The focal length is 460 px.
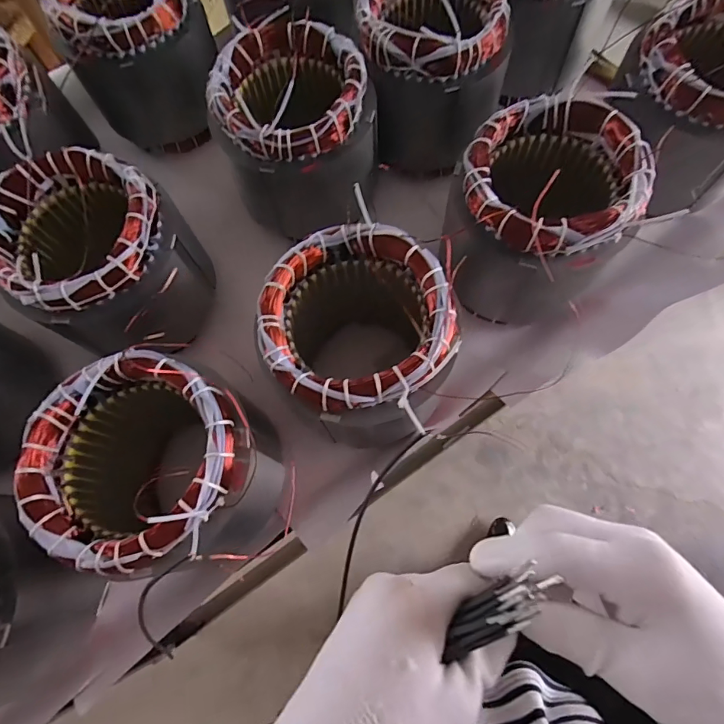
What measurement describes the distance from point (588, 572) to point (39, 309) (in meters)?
0.408

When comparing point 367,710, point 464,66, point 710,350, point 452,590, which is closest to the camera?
point 367,710

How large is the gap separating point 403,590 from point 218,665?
4.020 feet

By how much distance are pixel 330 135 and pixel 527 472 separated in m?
1.110

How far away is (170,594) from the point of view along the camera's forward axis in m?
0.407

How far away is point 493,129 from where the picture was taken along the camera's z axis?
0.367m

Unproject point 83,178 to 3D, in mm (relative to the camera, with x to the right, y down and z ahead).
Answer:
(-244, -160, 400)

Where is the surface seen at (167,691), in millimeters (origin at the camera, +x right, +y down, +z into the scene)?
(-466, 789, 1097)

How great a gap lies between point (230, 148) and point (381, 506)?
41.26 inches

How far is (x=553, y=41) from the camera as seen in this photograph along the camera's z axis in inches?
19.14

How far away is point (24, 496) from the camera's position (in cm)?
29.4

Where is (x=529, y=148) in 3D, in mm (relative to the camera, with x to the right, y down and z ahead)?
(149, -190, 407)

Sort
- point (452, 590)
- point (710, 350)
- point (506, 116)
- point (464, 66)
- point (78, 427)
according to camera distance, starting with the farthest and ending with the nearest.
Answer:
point (710, 350), point (464, 66), point (506, 116), point (78, 427), point (452, 590)

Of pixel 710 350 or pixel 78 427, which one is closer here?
pixel 78 427

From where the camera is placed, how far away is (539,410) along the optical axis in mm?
1274

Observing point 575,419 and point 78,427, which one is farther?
point 575,419

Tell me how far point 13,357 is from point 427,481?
1039 millimetres

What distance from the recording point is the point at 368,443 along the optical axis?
15.61 inches

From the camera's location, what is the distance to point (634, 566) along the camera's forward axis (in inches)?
7.26

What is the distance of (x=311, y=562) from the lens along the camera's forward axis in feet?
4.057

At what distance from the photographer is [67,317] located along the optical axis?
374 millimetres

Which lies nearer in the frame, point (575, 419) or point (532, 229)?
point (532, 229)

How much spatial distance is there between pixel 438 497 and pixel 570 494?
371 mm
